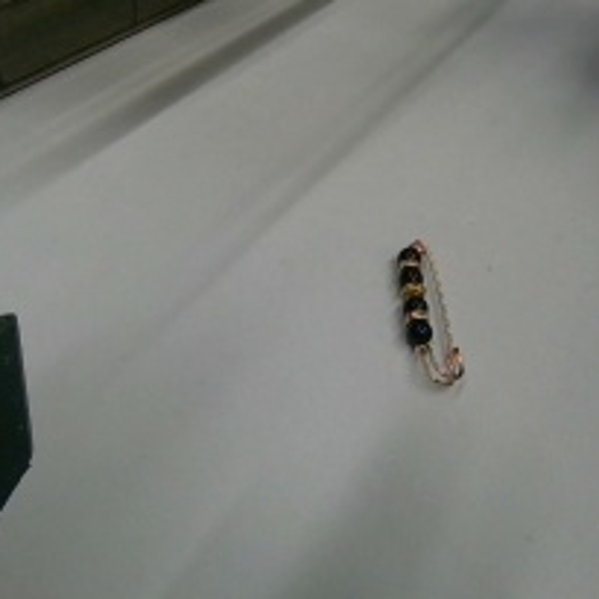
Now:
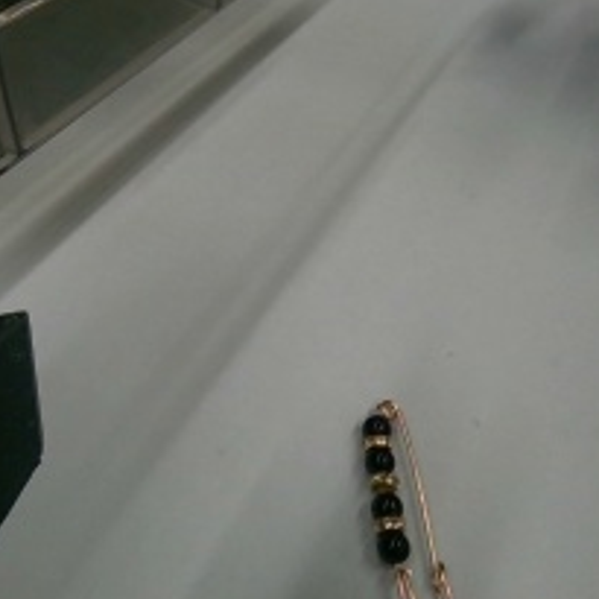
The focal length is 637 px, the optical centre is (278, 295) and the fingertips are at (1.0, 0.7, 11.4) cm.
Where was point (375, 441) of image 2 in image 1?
[408, 263]
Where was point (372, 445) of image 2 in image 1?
[405, 266]
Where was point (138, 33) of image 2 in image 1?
out of view
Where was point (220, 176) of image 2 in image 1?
[286, 84]
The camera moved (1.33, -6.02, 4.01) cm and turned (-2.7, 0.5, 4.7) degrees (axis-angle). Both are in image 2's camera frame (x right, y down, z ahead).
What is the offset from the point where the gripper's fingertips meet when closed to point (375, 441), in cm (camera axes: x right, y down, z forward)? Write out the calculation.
Same point in image 1: (408, 263)
Lens distortion: small
With the camera's turn undone = (408, 263) rotated by (2.7, -0.5, -4.7) degrees = (398, 223)
Parallax in y = 223 − 441 = -218 px
Pixels from centre = 223 − 295 = -72 px
Depth = (focal length × move down − pixels from centre × move ahead) / parallax = (637 × (-6.02) − (-72) × 4.01) / (-218) = (-3834.74 − (-288.72)) / (-218) = -3546.02 / (-218) = 16.3 cm
Right of the camera = (x − centre x) × depth / focal length = (375 − 278) × 16.3 / 637 = 2.5 cm
Down from the camera = (y − centre y) × depth / focal length = (441 − 295) × 16.3 / 637 = 3.7 cm
From the fingertips = (right, down, depth) − fingertips = (2.5, 3.7, 16.3) − (1.0, 0.7, 11.4) = (1.5, 3.0, 4.9) cm
Between the fingers? no
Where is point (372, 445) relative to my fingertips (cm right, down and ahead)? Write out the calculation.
Same point in image 1: (405, 266)
Lens distortion: small
With the camera's turn undone = (405, 266) rotated by (2.7, -0.5, -4.7) degrees = (396, 226)
Parallax in y = 226 − 445 = -219 px
Pixels from centre = 226 − 295 = -69 px
Depth = (focal length × move down − pixels from centre × move ahead) / parallax = (637 × (-6.02) − (-69) × 4.01) / (-219) = (-3834.74 − (-276.69)) / (-219) = -3558.05 / (-219) = 16.2 cm
Right of the camera = (x − centre x) × depth / focal length = (372 − 278) × 16.2 / 637 = 2.4 cm
Down from the camera = (y − centre y) × depth / focal length = (445 − 295) × 16.2 / 637 = 3.8 cm
From the fingertips = (right, down, depth) − fingertips = (2.4, 3.8, 16.2) − (1.0, 0.7, 11.4) = (1.4, 3.1, 4.8) cm
Between the fingers? no
